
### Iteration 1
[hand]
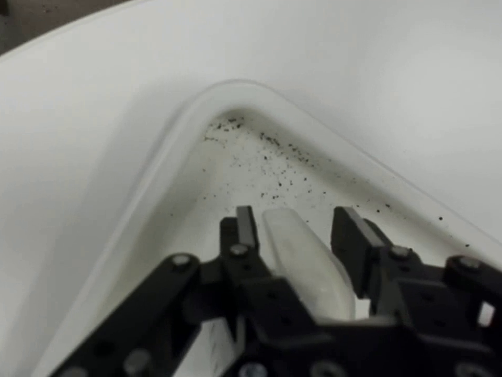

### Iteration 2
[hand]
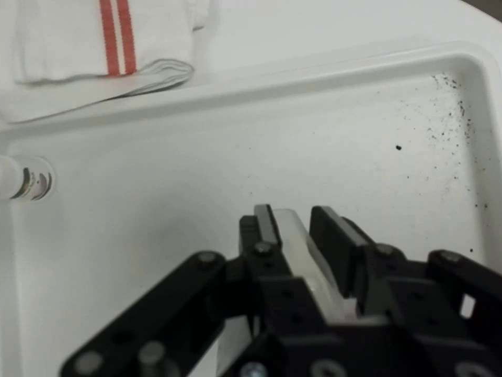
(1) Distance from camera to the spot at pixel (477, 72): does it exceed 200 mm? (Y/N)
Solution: Y
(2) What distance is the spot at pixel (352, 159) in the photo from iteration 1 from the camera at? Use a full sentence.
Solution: The spot at pixel (352, 159) in the photo from iteration 1 has a depth from the camera of 198 mm.
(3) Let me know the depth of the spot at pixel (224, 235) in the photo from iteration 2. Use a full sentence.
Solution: Along the camera's viewing axis, the spot at pixel (224, 235) in the photo from iteration 2 is 349 mm out.
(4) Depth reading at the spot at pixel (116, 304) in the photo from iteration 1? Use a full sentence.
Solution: The camera's distance to the spot at pixel (116, 304) in the photo from iteration 1 comes out to 211 mm.
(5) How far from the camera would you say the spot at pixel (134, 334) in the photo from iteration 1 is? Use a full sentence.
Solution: The spot at pixel (134, 334) in the photo from iteration 1 sits 89 mm from the camera.
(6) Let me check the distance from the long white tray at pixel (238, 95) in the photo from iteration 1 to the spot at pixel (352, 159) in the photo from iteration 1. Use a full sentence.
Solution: The actual distance between the long white tray at pixel (238, 95) in the photo from iteration 1 and the spot at pixel (352, 159) in the photo from iteration 1 is close to 67 mm.
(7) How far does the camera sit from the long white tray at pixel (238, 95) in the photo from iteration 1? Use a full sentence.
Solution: Measured from the camera, the long white tray at pixel (238, 95) in the photo from iteration 1 is 177 mm away.
